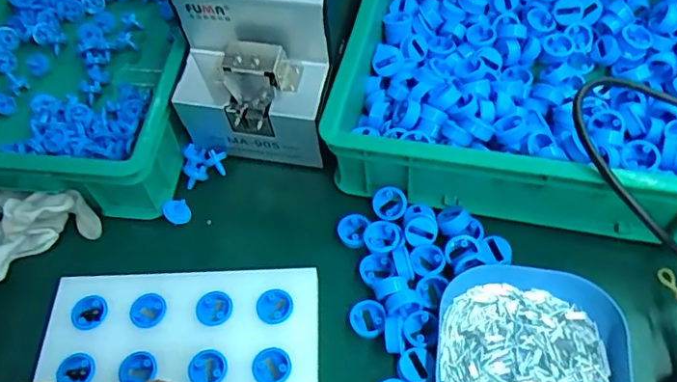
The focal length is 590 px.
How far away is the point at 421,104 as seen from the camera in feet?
1.60

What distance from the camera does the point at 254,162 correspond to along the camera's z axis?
54.4 centimetres

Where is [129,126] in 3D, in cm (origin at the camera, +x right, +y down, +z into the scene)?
(-19.4, -5.9, 54.3)

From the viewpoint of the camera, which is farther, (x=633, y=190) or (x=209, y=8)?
(x=209, y=8)

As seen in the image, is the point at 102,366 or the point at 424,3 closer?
the point at 102,366

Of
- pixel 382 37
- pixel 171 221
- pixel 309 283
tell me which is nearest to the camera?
pixel 309 283

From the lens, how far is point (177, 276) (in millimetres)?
460

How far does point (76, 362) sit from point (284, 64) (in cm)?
27.5

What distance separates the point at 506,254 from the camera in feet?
1.52

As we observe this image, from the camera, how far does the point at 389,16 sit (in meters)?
0.56

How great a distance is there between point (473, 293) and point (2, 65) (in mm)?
552

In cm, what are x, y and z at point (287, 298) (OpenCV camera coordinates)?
(-3.8, 8.0, 44.1)

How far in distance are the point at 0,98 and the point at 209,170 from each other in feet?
0.83

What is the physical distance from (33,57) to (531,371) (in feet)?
1.93

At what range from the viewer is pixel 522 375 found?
1.353 feet

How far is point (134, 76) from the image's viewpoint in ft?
2.03

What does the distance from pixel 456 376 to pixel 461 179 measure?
14.5 centimetres

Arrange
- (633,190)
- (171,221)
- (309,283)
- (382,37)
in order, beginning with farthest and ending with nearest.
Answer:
(382,37), (171,221), (309,283), (633,190)

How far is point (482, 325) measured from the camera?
434 mm

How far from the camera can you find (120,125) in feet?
1.80

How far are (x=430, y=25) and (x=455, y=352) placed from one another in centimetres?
30.6

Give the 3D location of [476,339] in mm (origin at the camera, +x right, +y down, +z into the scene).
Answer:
(99, 106, 429)

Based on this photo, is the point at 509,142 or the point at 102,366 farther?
the point at 509,142
